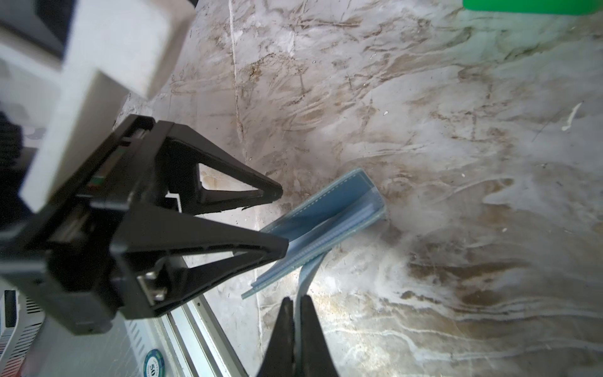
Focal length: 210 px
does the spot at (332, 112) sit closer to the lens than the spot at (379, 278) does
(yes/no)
No
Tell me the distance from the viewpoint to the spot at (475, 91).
159 mm
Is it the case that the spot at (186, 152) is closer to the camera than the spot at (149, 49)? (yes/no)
No
